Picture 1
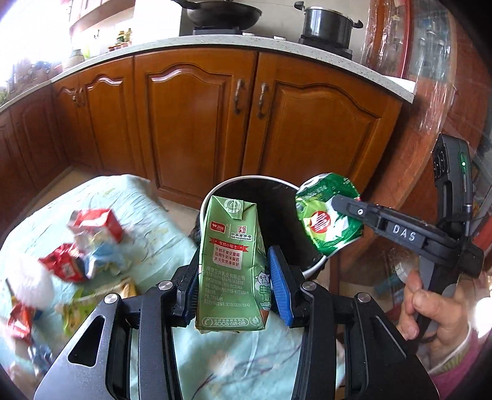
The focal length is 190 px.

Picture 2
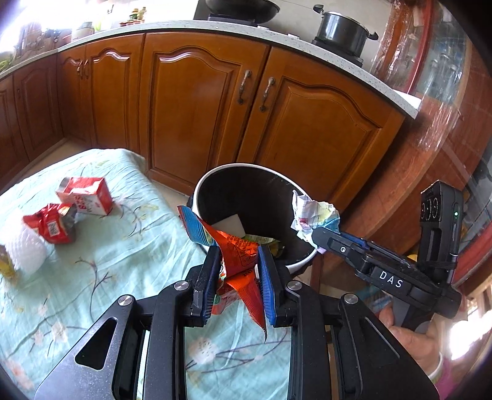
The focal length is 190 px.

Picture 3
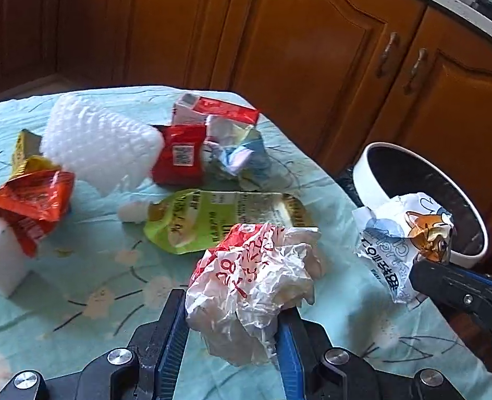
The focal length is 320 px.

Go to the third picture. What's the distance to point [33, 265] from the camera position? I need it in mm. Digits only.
181

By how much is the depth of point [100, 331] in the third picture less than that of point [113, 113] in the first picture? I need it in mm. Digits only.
486

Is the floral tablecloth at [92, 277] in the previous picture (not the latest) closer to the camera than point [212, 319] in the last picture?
No.

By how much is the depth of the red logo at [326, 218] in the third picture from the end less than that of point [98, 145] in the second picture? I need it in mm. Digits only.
664

